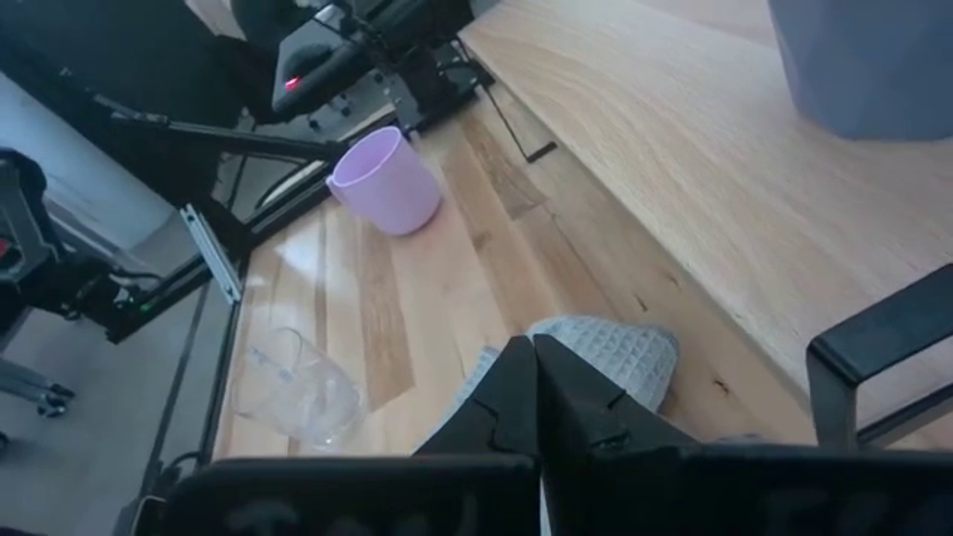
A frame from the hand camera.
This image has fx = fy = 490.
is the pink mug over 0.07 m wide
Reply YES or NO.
YES

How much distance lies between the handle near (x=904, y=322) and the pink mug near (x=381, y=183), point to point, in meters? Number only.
0.434

